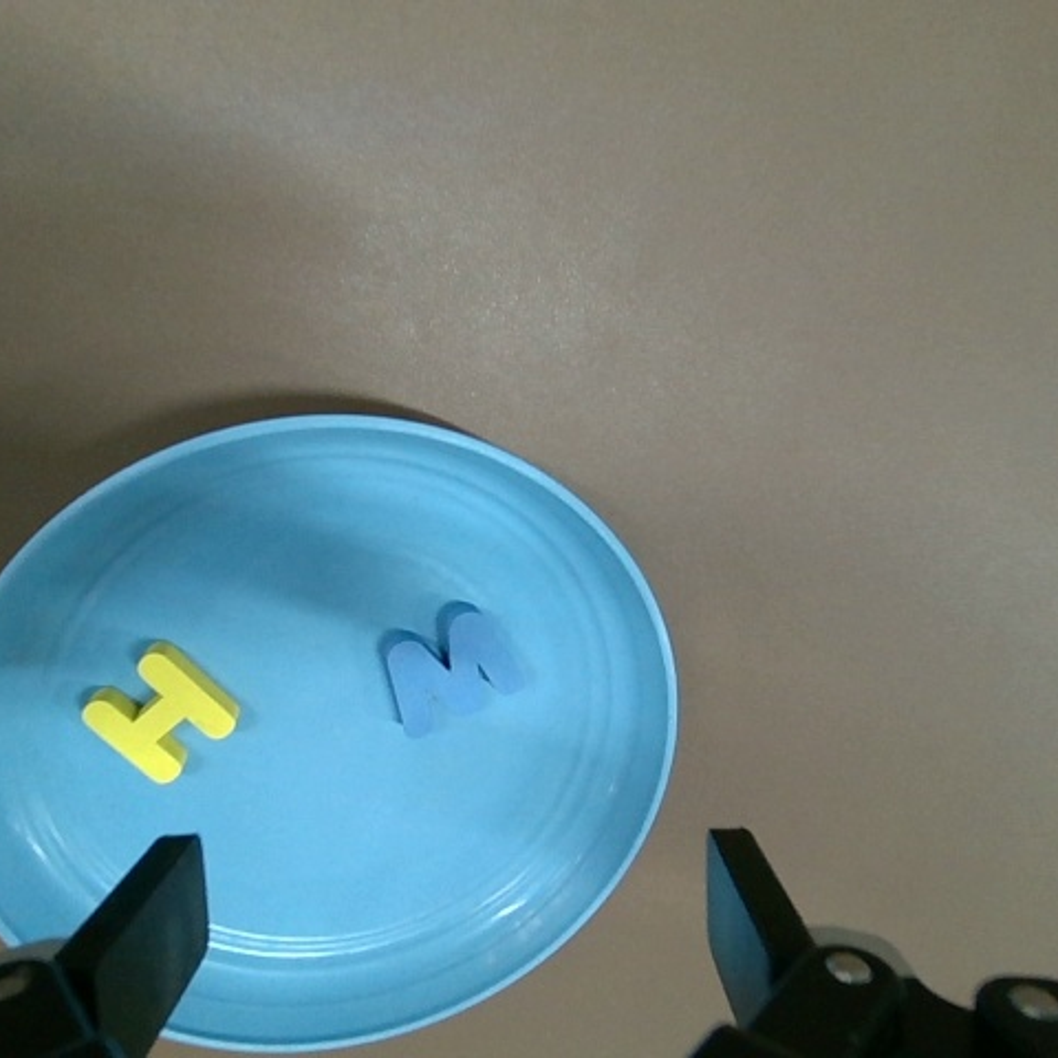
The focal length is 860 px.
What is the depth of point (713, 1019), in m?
0.335
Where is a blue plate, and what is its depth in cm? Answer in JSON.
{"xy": [393, 871], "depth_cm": 26.9}
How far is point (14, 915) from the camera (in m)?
0.224
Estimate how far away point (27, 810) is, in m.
0.227
